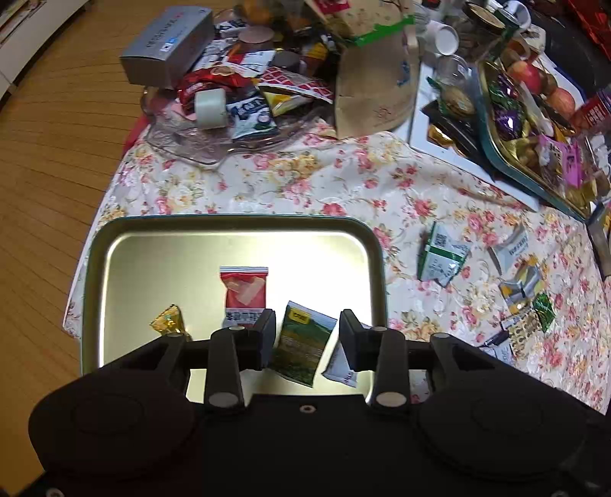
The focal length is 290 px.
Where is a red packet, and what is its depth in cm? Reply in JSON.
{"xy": [244, 283], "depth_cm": 26.5}
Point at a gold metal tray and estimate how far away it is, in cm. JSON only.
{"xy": [147, 264], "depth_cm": 26.7}
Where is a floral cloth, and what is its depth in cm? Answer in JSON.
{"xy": [374, 180], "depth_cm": 30.5}
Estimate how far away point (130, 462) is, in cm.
3.4
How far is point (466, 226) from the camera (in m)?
0.31
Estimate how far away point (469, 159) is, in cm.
32.5
